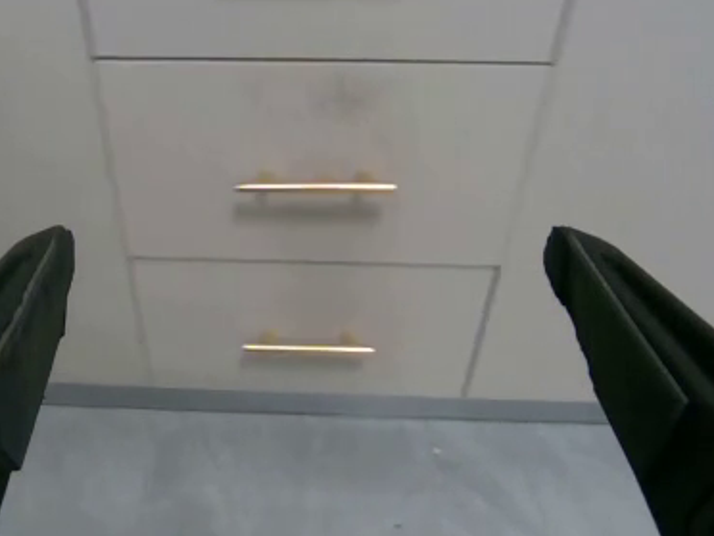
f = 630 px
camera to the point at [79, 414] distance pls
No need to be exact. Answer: 854 mm
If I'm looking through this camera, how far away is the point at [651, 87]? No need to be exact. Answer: 584 mm
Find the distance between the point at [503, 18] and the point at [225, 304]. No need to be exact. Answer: 401 mm
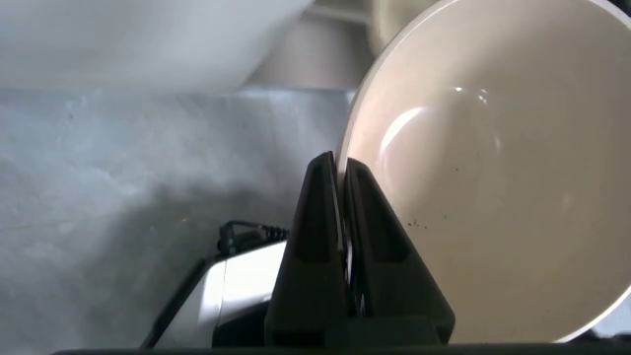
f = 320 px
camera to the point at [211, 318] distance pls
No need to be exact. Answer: 497 mm
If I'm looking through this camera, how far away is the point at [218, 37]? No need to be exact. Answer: 397 mm
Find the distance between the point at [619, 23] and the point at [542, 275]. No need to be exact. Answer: 108 mm
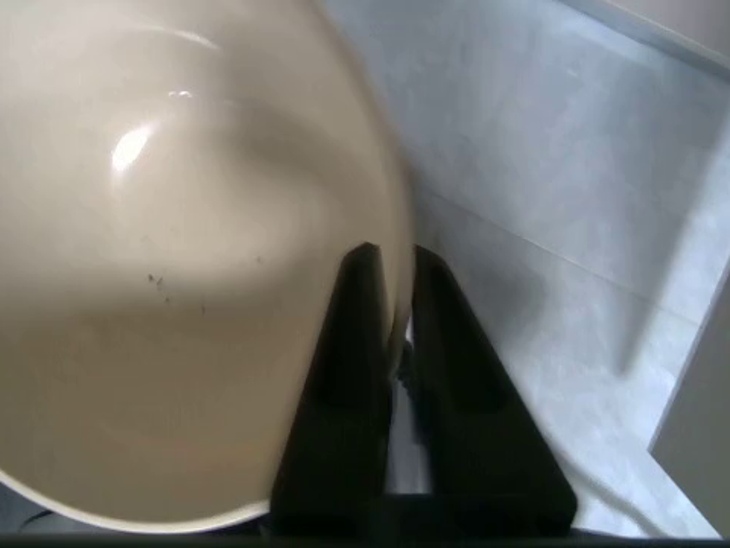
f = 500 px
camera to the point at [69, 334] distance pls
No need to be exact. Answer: 163 mm
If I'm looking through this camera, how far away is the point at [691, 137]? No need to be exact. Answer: 618 mm
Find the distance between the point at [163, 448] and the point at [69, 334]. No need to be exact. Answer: 51 mm
